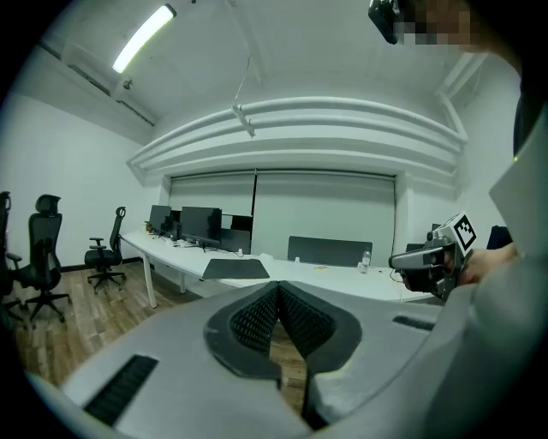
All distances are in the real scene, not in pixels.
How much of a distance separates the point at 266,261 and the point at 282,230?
0.479 metres

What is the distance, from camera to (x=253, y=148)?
1484 mm

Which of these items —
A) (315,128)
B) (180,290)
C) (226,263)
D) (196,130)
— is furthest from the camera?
(180,290)

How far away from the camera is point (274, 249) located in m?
1.543

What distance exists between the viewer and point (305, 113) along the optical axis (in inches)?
46.03

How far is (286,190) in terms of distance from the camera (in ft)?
5.075

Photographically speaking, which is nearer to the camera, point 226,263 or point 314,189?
point 226,263

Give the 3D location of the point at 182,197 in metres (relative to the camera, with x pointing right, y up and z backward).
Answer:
(-1.621, 0.365, -1.988)

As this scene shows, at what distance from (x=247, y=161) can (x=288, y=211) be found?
0.770 metres

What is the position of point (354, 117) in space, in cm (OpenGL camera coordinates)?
(68.2, 87.0, -85.1)

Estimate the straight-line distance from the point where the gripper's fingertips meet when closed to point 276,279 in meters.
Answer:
0.794

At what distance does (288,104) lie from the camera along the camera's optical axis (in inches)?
31.84

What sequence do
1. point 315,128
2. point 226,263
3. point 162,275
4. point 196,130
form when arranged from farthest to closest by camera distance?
point 162,275
point 196,130
point 315,128
point 226,263

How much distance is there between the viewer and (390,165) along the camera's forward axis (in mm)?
1075

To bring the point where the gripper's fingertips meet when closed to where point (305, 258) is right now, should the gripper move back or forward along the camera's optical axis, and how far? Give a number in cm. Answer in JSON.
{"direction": "forward", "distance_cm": 107.7}

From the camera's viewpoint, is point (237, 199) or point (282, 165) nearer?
point (282, 165)

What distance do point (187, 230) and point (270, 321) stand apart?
164.3cm

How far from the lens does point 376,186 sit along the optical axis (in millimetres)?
1288

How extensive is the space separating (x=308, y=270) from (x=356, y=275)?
0.394 meters

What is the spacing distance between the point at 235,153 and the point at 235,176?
317 mm

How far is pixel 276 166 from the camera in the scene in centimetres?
152.1

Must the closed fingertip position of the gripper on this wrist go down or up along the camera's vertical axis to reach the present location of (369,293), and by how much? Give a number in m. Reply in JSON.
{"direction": "down", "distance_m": 0.391}

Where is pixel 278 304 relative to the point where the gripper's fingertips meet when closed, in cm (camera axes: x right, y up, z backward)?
(-0.5, -2.2, 0.9)

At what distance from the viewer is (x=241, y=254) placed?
4.327 ft

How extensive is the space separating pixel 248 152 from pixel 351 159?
1221 millimetres

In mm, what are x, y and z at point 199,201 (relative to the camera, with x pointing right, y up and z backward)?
(-1206, 275, -1880)

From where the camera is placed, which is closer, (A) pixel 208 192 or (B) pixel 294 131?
(B) pixel 294 131
